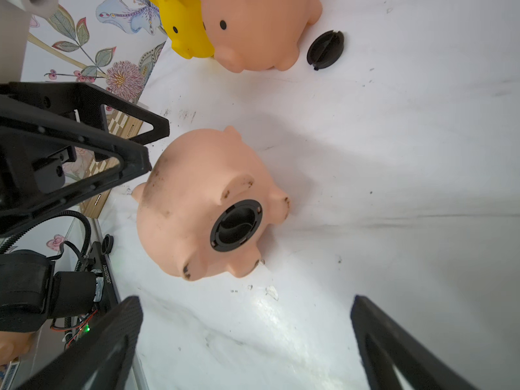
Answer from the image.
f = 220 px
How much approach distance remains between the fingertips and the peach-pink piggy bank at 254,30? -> The gripper's remaining advance to be level with the peach-pink piggy bank at 254,30 is 0.156 m.
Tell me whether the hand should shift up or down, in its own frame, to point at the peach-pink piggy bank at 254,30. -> In the gripper's own frame, the vertical direction toward the peach-pink piggy bank at 254,30 is up.
